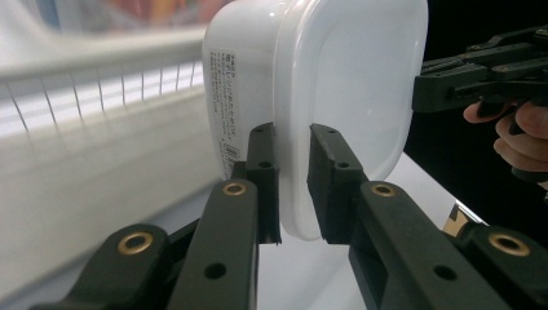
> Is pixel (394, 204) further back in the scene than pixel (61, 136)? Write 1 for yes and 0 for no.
0
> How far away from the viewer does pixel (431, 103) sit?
It's 17.1 centimetres away.
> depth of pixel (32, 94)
Around 32.8 centimetres.
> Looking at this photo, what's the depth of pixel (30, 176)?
26.4 centimetres or so.
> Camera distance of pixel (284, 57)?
Its depth is about 10.6 centimetres.
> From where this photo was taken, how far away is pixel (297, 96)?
11.1 centimetres from the camera.
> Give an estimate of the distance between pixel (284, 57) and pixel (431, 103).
I'd say 11.2 centimetres.
